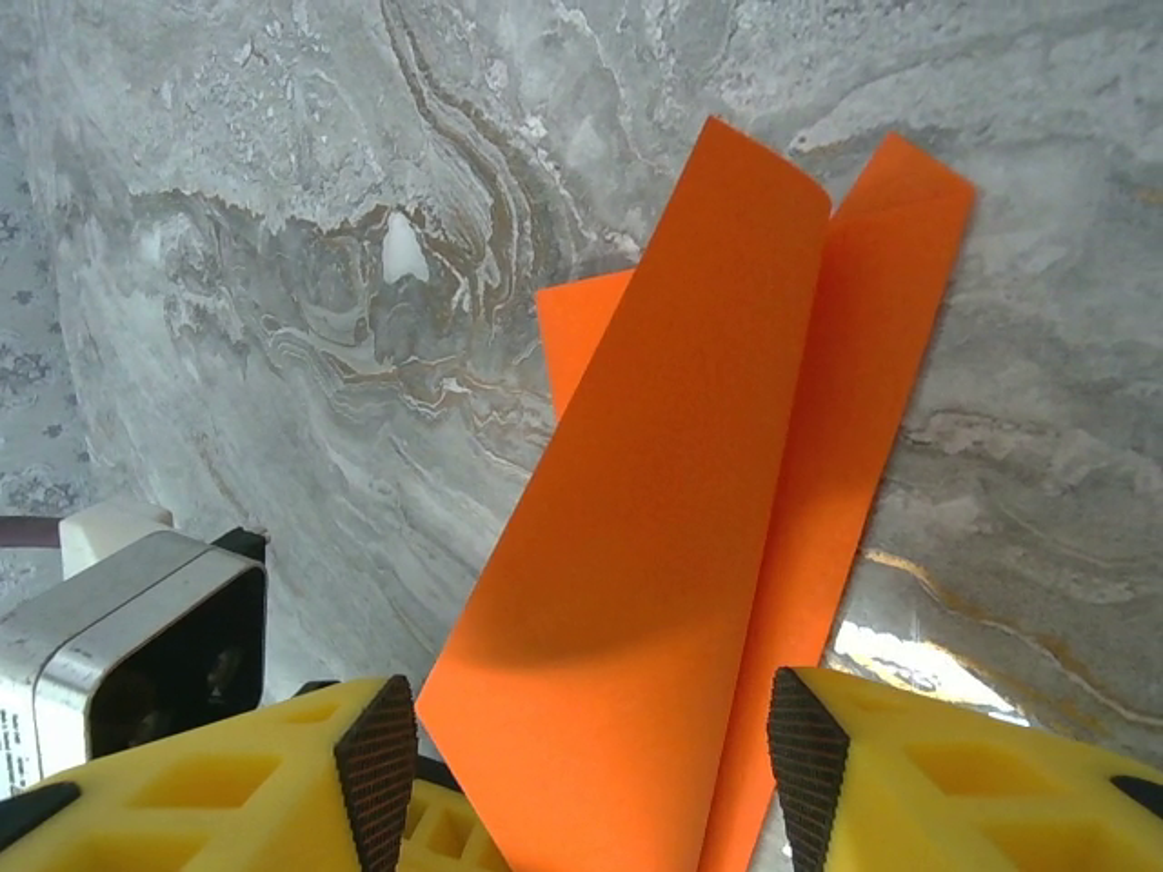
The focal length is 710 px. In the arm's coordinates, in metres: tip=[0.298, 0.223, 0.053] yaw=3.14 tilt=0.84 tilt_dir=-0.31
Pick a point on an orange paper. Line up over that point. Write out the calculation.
Orange paper: pixel (894, 235)
Going straight down, the gripper lands at: (664, 664)
Error right in the picture: about 0.021 m
Error up in the picture: about 0.059 m
Picture right, in the arm's axes = (cos(yaw), sin(yaw)) = (cos(3.14), sin(3.14)) = (-1.000, 0.002)
Picture up, in the arm's axes = (-sin(yaw), cos(yaw)) = (-0.002, -1.000)
Move = error right * picture right + error up * picture up = 0.021 * (-1.000, 0.002) + 0.059 * (-0.002, -1.000) = (-0.021, -0.059) m
New position = tip + move = (0.298, 0.223) + (-0.021, -0.059) = (0.277, 0.164) m
Distance to move = sqrt((-0.021)^2 + (-0.059)^2) = 0.063 m
Lined up before the move (within 0.02 m)? 0.063 >= 0.02, so no
